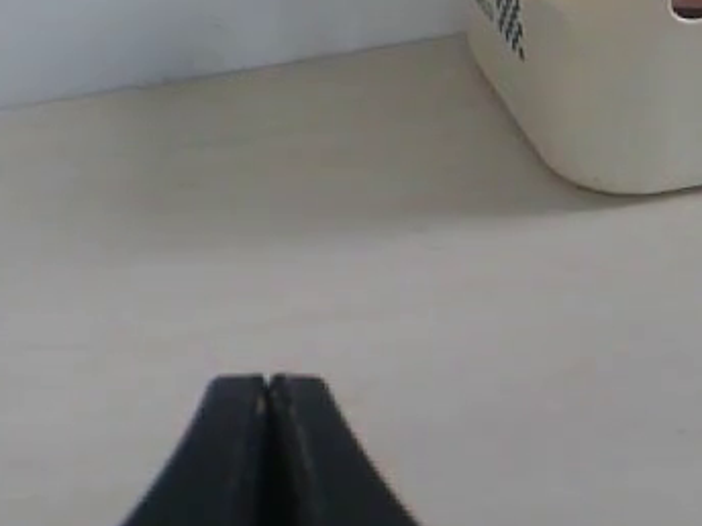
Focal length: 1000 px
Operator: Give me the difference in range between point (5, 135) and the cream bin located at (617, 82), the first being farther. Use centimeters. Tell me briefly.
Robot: It's 17.8cm farther away.
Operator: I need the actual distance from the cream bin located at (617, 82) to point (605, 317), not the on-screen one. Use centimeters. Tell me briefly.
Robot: Straight line: 10.7cm.
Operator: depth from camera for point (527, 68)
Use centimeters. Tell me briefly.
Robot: It's about 49.8cm away.
